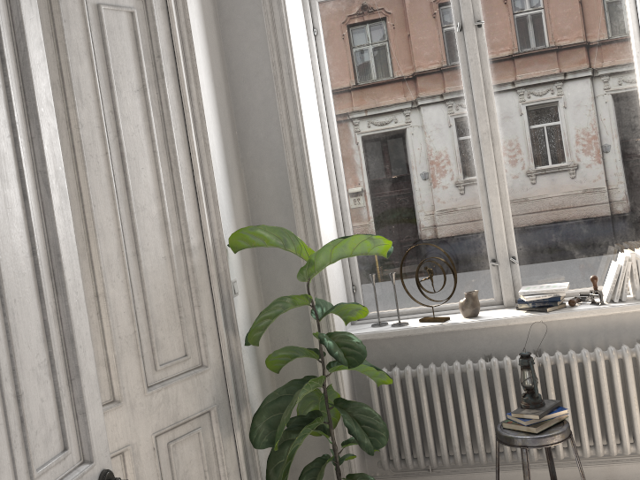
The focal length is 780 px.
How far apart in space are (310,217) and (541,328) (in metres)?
1.34

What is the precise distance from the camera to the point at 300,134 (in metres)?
3.99

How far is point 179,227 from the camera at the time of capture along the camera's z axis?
10.9ft

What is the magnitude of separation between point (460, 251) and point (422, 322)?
461mm

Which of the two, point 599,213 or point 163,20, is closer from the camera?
point 163,20

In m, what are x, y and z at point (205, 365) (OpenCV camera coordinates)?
(-0.49, 0.54, 3.36)

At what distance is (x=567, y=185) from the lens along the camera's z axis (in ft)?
14.0

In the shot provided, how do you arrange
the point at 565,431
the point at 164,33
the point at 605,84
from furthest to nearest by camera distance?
the point at 605,84, the point at 565,431, the point at 164,33

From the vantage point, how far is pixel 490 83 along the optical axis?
4279 mm

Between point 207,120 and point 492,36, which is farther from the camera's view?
point 492,36

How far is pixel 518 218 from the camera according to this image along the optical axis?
171 inches

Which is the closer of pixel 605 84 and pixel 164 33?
pixel 164 33

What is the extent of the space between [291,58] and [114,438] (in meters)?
2.06

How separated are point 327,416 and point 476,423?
31.3 inches

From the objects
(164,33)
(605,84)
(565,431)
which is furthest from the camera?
(605,84)

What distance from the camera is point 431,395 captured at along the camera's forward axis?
14.1 feet

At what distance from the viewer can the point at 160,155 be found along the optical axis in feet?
10.7

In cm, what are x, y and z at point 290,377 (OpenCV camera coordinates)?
(-16, 72, 414)

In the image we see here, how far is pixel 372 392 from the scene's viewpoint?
13.6 feet

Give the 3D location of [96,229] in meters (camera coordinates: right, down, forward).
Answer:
(-0.84, -0.04, 2.92)

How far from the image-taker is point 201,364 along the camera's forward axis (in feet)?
11.0

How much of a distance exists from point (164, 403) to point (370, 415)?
945 mm

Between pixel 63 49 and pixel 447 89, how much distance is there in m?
2.23
